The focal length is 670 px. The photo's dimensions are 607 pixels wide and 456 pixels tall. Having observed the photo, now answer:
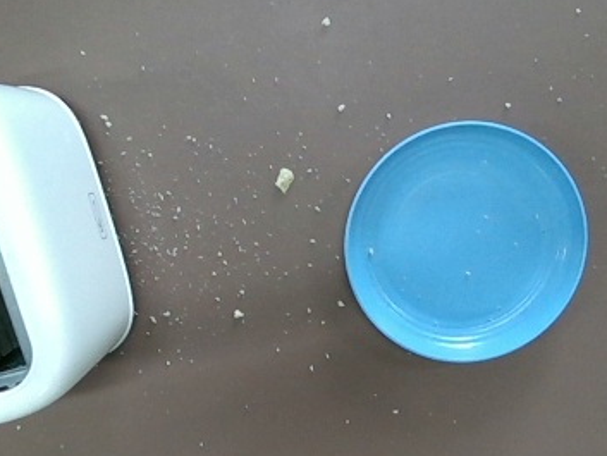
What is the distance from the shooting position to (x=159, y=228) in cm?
56.4

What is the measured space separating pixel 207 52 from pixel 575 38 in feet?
0.981

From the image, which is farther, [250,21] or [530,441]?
[530,441]

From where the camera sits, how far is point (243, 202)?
561 millimetres

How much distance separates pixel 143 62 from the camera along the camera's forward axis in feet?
1.794

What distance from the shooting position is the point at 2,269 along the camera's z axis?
40.7 centimetres

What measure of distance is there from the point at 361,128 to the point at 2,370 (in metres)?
0.325

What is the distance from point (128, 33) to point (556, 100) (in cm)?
35.4

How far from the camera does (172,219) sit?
56.3cm

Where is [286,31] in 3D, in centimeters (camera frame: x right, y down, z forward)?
(-1.4, -15.9, 54.3)

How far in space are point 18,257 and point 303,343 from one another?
258mm

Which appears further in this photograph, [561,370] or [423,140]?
[561,370]

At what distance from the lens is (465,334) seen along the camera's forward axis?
563 mm

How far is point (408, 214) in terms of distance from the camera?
55.4cm

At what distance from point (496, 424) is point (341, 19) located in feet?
1.219

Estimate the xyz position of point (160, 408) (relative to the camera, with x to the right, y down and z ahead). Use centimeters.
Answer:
(-12.6, 16.0, 58.5)

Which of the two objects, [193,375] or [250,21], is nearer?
[250,21]

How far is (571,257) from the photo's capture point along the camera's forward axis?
0.548m

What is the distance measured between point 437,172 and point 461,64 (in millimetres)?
90

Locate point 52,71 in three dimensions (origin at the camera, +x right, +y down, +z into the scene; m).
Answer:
(-0.206, -0.128, 0.548)

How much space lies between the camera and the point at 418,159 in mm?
543
